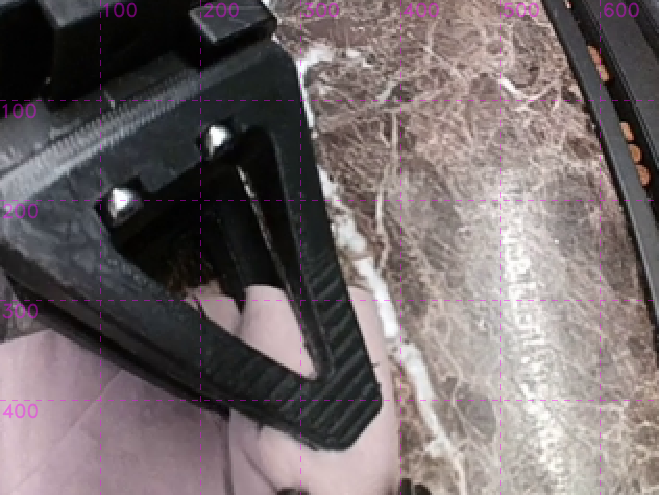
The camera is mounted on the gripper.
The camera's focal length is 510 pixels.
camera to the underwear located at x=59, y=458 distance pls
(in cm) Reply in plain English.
The underwear located at x=59, y=458 has a depth from the camera of 12.2 cm.
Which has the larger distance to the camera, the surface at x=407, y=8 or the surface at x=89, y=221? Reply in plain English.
Of the surface at x=407, y=8 and the surface at x=89, y=221, the more remote from the camera is the surface at x=407, y=8.
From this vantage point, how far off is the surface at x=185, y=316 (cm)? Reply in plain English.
The surface at x=185, y=316 appears at a camera distance of 7.7 cm.
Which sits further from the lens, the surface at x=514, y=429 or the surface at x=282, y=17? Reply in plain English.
Of the pair the surface at x=282, y=17 and the surface at x=514, y=429, the one farther out is the surface at x=282, y=17.
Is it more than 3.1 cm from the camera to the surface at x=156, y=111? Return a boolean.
true
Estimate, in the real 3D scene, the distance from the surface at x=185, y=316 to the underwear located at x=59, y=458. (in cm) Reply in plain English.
Measured point to point, the surface at x=185, y=316 and the underwear located at x=59, y=458 are 8.6 cm apart.
